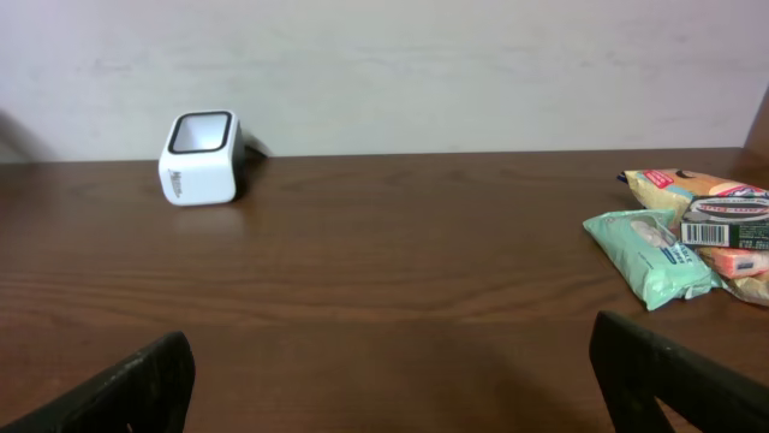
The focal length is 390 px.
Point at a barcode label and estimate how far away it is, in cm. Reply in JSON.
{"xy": [698, 233], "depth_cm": 32.5}
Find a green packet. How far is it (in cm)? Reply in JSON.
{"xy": [663, 270], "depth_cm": 32.1}
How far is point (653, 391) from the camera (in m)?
0.073
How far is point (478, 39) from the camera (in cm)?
51.8
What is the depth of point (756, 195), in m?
0.333
